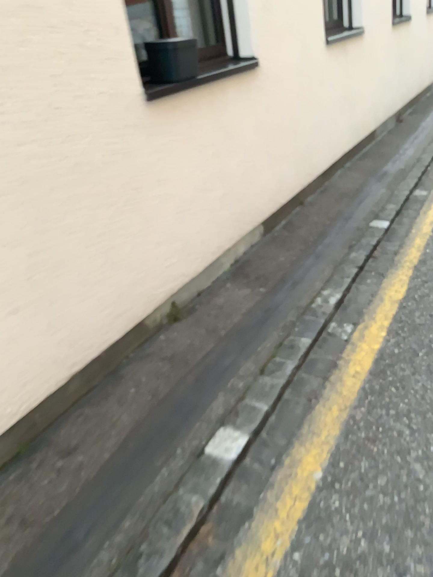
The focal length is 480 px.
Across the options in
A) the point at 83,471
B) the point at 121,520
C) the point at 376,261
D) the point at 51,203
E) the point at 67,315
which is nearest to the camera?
the point at 121,520

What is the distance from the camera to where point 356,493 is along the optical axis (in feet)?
4.94

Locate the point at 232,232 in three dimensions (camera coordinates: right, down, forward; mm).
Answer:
(107, -317, 3064)

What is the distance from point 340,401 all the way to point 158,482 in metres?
0.77

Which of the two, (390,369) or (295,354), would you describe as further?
(295,354)

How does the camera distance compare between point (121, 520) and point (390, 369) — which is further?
point (390, 369)

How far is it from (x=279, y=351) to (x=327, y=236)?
54.5 inches

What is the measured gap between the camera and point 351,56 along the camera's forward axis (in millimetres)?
4824

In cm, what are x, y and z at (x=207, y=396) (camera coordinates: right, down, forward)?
(-3, 47, 198)

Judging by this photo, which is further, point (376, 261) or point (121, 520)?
point (376, 261)

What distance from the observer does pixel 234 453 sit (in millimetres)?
1708

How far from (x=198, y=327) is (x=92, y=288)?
0.63 metres

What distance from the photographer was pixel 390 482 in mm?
1524

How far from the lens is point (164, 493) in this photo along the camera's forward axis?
1578 millimetres

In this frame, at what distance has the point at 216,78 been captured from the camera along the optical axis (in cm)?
270

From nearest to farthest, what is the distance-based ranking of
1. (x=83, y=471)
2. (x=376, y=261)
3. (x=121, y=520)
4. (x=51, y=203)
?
1. (x=121, y=520)
2. (x=83, y=471)
3. (x=51, y=203)
4. (x=376, y=261)

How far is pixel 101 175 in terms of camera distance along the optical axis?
6.57 ft

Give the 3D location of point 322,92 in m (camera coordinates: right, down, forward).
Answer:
(0.93, -1.65, 4.20)

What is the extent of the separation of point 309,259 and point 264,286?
45 cm

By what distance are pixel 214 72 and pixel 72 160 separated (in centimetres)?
121

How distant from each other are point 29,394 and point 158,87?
59.0 inches

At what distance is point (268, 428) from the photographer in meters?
1.84

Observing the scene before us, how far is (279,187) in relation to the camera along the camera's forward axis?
3627 mm
